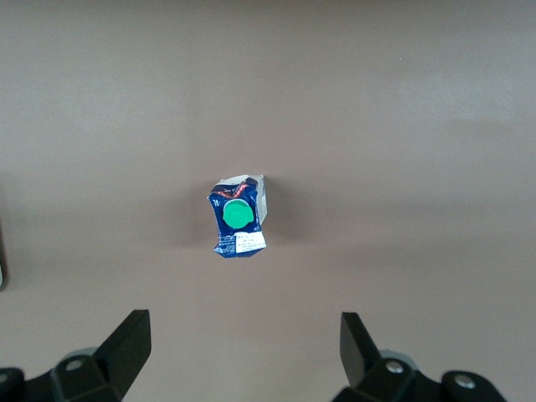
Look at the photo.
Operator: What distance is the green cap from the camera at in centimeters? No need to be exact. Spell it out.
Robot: Thirty-seven centimetres
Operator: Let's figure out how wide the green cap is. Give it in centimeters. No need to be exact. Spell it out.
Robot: Three centimetres
